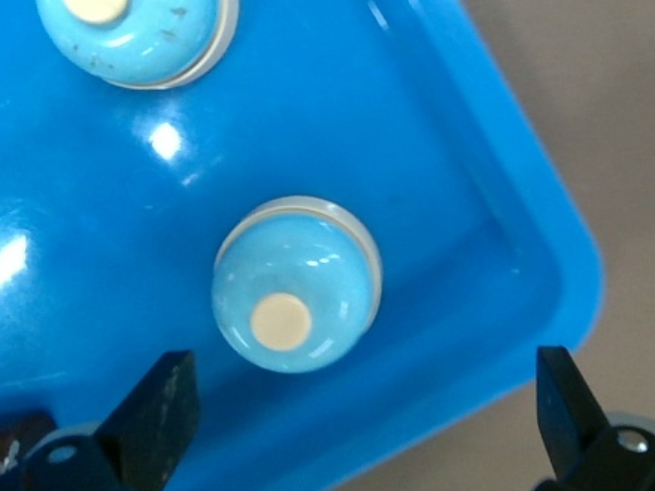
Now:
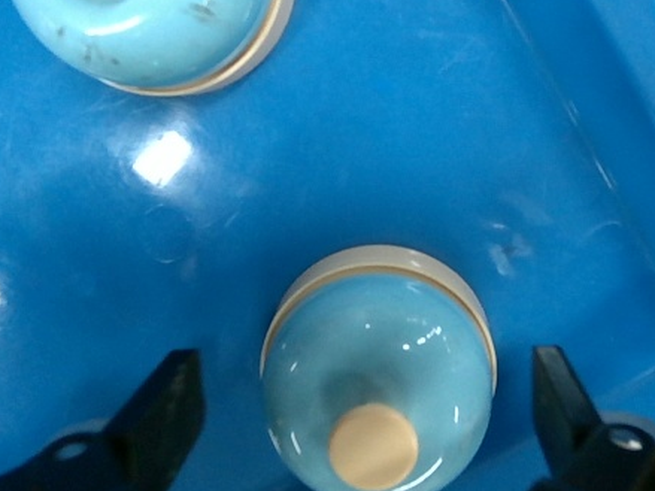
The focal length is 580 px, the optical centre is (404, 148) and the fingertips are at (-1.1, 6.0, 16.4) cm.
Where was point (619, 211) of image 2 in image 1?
[470, 172]
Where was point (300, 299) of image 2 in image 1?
[240, 231]
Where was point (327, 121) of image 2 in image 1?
[261, 106]
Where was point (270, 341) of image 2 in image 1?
[219, 258]
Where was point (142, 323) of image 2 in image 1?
[131, 252]
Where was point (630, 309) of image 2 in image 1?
[481, 242]
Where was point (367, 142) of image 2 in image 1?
[290, 121]
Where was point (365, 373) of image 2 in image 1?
[278, 274]
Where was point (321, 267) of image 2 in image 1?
[257, 210]
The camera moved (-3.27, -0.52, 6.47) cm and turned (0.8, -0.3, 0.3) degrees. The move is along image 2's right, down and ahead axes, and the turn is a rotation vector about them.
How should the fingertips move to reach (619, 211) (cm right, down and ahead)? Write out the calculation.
Same point in image 1: (470, 172)
Lens distortion: small
Without the rotation = (470, 172) rotated by (-0.8, 0.3, -0.3) degrees = (473, 180)
Shift in x = 473 - 619 = -146 px
Pixels from centre = 473 - 404 = 69 px
Depth = (focal length * move right - pixels from centre * move ahead) / shift = (580 * (-3.27) - 69 * 6.47) / (-146) = (-1896.6 - 446.43) / (-146) = -2343.03 / (-146) = 16.0 cm
Right of the camera = (x - centre x) * depth / focal length = (619 - 404) * 16.0 / 580 = 5.9 cm
Down from the camera = (y - centre y) * depth / focal length = (211 - 148) * 16.0 / 580 = 1.7 cm
From the fingertips = (right, down, depth) - fingertips = (5.9, 1.7, 16.0) - (-1.1, 6.0, 16.4) = (7.0, -4.3, -0.4) cm
If I closed now, would that point be between the fingertips? no
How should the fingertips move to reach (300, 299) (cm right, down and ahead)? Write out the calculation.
Same point in image 1: (240, 231)
Lens distortion: small
Without the rotation = (240, 231) rotated by (-0.8, 0.3, -0.3) degrees = (243, 240)
Shift in y = 240 - 299 = -59 px
Pixels from centre = 240 - 148 = 92 px
Depth = (focal length * move down - pixels from centre * move ahead) / shift = (580 * (-0.52) - 92 * 6.47) / (-59) = (-301.6 - 595.24) / (-59) = -896.84 / (-59) = 15.2 cm
Right of the camera = (x - centre x) * depth / focal length = (300 - 404) * 15.2 / 580 = -2.7 cm
Down from the camera = (y - centre y) * depth / focal length = (299 - 148) * 15.2 / 580 = 4.0 cm
From the fingertips = (right, down, depth) - fingertips = (-2.7, 4.0, 15.2) - (-1.1, 6.0, 16.4) = (-1.6, -2.0, -1.2) cm
If I closed now, would that point be between the fingertips? no
